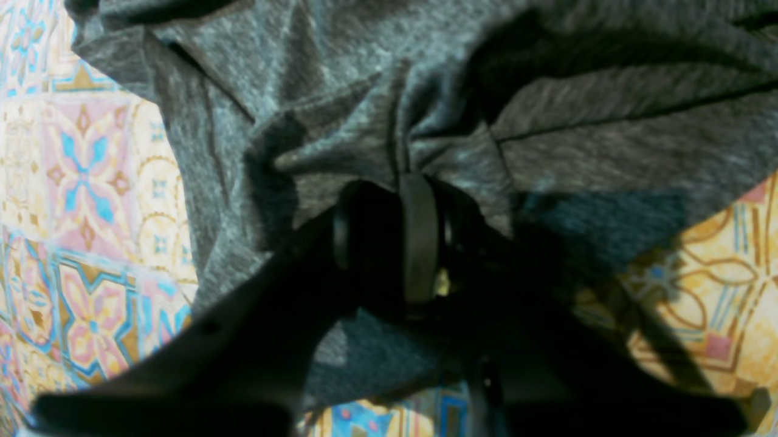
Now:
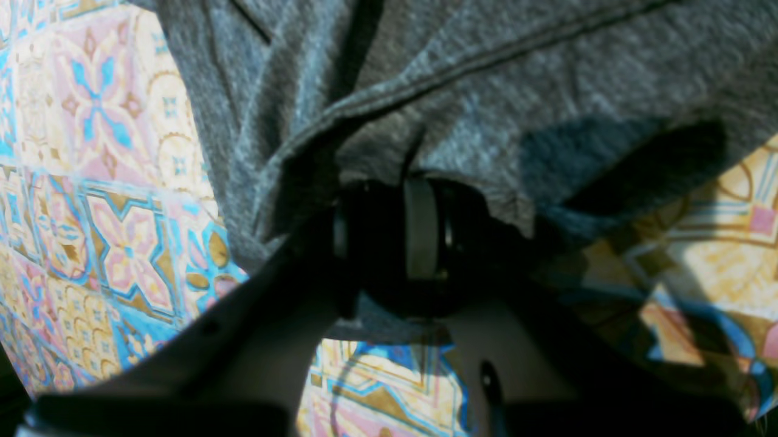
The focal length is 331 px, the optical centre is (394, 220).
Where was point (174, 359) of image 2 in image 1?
on the gripper
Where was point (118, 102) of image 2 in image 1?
[106, 179]
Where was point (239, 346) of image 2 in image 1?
on the gripper
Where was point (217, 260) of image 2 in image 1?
hidden
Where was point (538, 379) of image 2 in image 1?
on the gripper
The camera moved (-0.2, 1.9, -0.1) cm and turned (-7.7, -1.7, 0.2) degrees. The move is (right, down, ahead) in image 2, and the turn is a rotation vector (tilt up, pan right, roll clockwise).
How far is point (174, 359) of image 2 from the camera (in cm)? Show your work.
Match in image 1: it moves with the camera, so can't triangulate
Depth ~ 5.3 cm
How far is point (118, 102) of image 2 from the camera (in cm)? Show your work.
Match in image 1: (106, 179)
Lens distortion: small
With the camera's turn undone = (106, 179) rotated by (7.7, 1.7, -0.2) degrees = (116, 135)
Parallax in y = 135 - 102 = 33 px
Pixels from centre = 135 - 220 = -85 px
Depth = (focal length * move down - pixels from centre * move ahead) / parallax = (331 * 1.9 - (-85) * (-0.1)) / 33 = (628.9 - 8.5) / 33 = 620.4 / 33 = 18.8 cm
